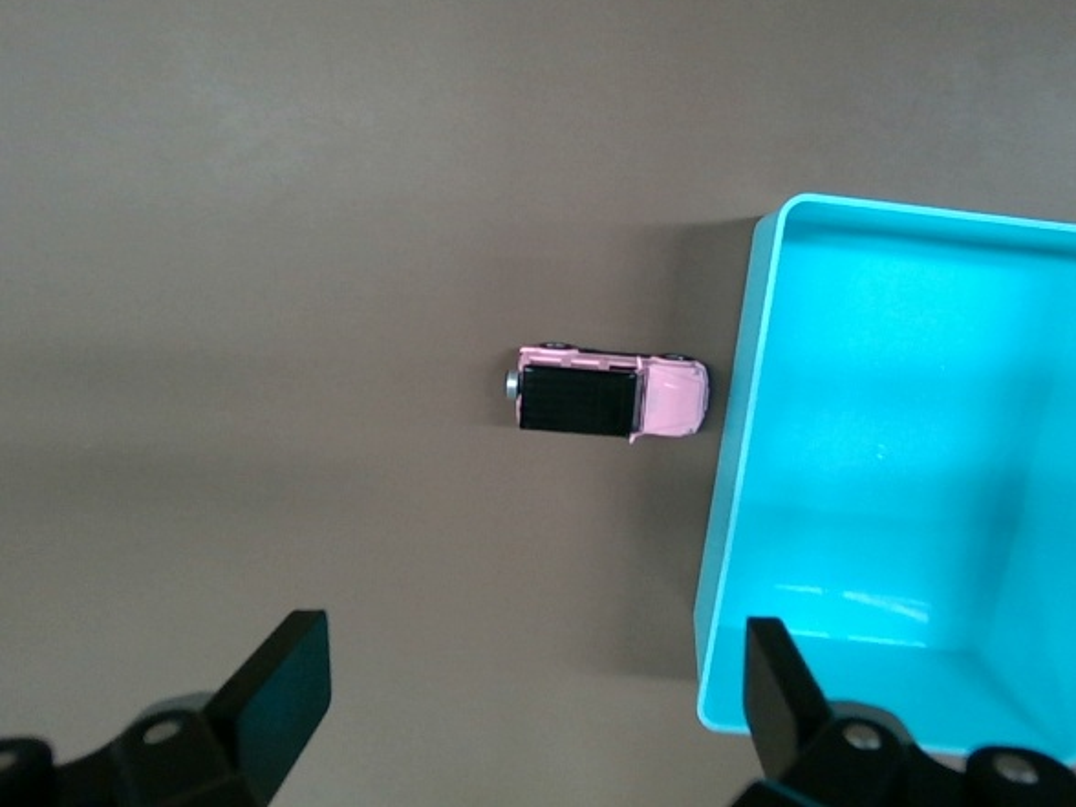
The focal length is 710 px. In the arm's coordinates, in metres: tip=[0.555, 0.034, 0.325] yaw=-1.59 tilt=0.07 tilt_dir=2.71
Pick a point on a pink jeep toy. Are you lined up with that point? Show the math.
Pink jeep toy: at (568, 387)
Spot straight below the gripper: (581, 382)
Offset right in the picture ~ -0.009 m
Offset up in the picture ~ -0.003 m
Picture right, in the arm's axes = (cos(yaw), sin(yaw)) = (cos(-1.59), sin(-1.59)) = (-0.019, -1.000)
Picture up, in the arm's axes = (-sin(yaw), cos(yaw)) = (1.000, -0.019)
Move = offset right * picture right + offset up * picture up = -0.009 * (-0.019, -1.000) + (-0.003) * (1.000, -0.019) = (-0.003, 0.009) m
Target = tip + move = (0.555, 0.034) + (-0.003, 0.009) = (0.552, 0.043) m
Distance to move = sqrt((-0.003)**2 + 0.009**2) = 0.009 m
Lined up (within 0.02 m)? 0.009 < 0.02, so yes
